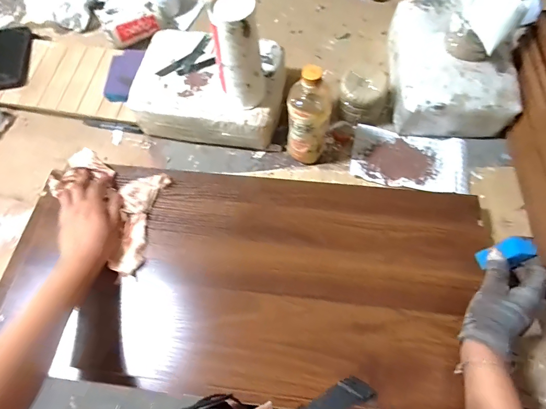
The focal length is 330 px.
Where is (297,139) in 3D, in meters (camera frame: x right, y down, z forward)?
(0.045, -0.119, 0.598)

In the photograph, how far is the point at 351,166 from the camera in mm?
659

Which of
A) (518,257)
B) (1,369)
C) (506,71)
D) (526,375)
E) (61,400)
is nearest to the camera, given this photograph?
(1,369)

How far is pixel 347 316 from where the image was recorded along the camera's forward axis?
1.551ft

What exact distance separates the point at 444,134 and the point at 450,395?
490 millimetres

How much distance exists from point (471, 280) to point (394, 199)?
0.541ft

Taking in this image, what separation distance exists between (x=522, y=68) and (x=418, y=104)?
230 mm

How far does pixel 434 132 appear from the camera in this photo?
26.87 inches

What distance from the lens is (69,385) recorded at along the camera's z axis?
128.9cm

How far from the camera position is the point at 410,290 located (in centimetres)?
48.9

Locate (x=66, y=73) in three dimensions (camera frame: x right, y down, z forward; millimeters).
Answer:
(-475, -301, 754)

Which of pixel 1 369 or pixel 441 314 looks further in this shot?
pixel 441 314

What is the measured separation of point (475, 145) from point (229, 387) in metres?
0.680

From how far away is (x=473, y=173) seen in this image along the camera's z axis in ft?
2.182

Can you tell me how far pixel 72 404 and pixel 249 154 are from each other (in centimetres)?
129.2

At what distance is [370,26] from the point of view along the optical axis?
0.830m

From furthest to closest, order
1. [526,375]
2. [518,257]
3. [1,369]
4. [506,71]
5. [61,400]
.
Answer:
[61,400] → [506,71] → [526,375] → [518,257] → [1,369]

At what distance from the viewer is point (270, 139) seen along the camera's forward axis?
2.256ft

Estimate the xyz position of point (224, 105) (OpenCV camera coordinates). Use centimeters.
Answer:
(-8.9, -18.4, 61.0)

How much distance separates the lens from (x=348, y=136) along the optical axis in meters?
0.701

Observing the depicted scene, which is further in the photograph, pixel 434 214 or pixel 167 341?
pixel 434 214

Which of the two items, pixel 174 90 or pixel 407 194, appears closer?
pixel 407 194

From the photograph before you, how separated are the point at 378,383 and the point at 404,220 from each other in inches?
9.65
